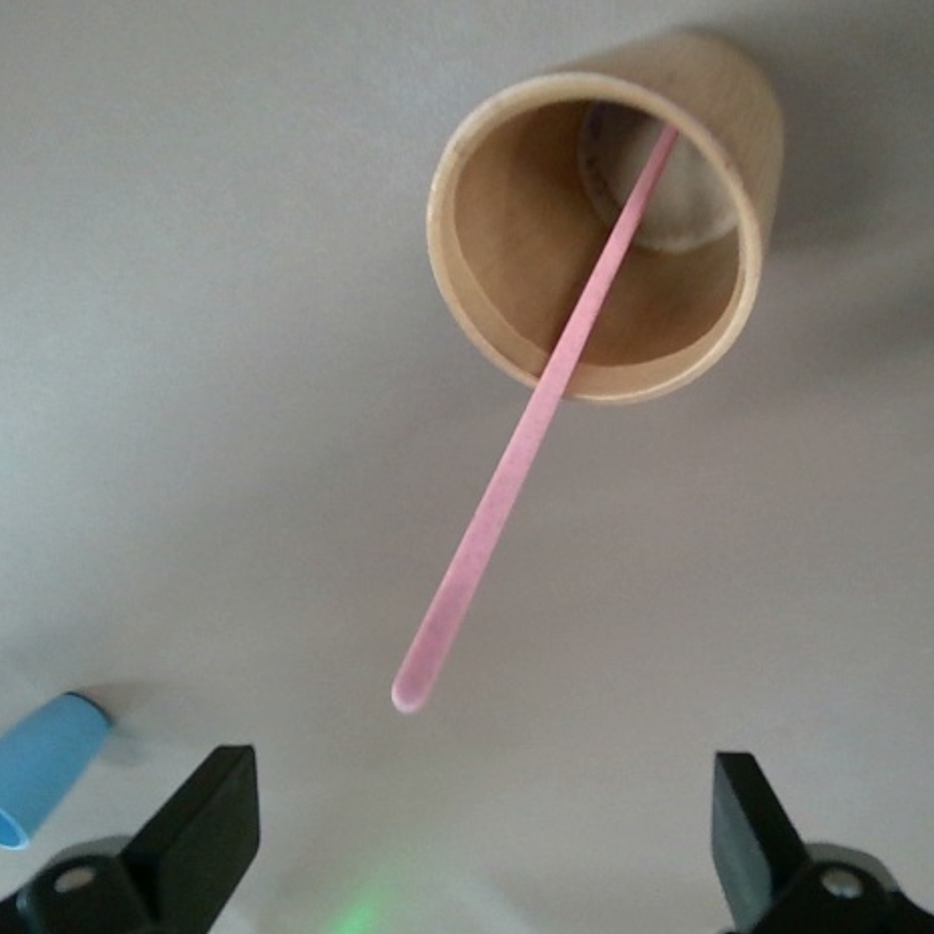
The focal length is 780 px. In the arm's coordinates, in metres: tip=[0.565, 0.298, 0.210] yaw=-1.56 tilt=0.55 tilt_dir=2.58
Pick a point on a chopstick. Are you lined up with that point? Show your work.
Chopstick: at (529, 422)
Going straight down, the gripper lands at: (666, 368)
Gap right in the picture ≈ -0.014 m
Gap up in the picture ≈ 0.045 m (measured parallel to the ground, though from here the point appears below the landing spot)
Picture right, in the arm's axes = (cos(yaw), sin(yaw)) = (cos(-1.56), sin(-1.56)) = (0.011, -1.000)
Picture up, in the arm's axes = (-sin(yaw), cos(yaw)) = (1.000, 0.011)
Move = gap right × picture right + gap up × picture up = -0.014 × (0.011, -1.000) + 0.045 × (1.000, 0.011) = (0.045, 0.014) m
New position = tip + move = (0.565, 0.298) + (0.045, 0.014) = (0.610, 0.312) m
Distance to move = √(0.045² + 0.014²) = 0.047 m
Lined up (within 0.02 m)? 0.047 ≥ 0.02, so no
